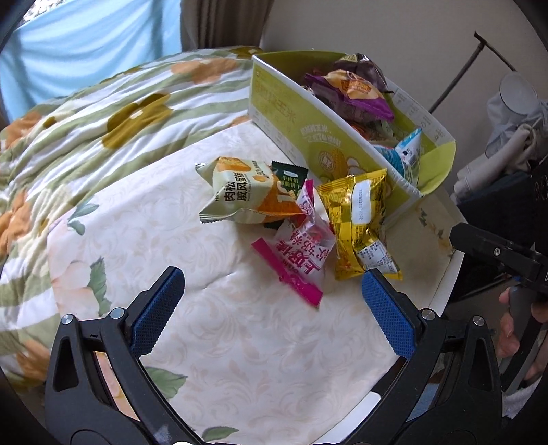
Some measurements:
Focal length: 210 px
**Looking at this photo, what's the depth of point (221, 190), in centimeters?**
18.7cm.

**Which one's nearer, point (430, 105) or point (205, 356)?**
Point (205, 356).

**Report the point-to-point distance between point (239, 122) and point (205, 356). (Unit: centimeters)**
62.8cm.

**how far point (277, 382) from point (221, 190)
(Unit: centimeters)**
21.0cm.

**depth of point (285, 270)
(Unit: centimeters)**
23.0cm.

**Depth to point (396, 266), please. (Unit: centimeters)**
18.1cm.

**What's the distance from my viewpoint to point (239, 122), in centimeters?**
62.7cm.

